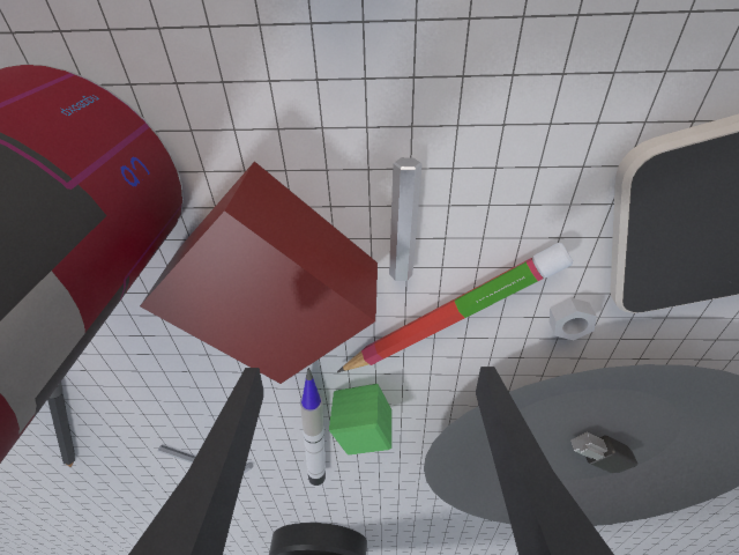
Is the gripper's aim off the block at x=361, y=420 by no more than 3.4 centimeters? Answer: No
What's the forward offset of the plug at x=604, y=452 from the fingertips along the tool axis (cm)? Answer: 5.3 centimeters
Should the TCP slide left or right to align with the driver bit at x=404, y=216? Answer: Right
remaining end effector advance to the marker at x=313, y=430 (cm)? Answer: 5.9 centimeters
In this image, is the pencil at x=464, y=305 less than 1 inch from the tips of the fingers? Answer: No
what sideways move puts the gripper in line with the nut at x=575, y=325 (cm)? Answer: Right: 9.1 centimeters
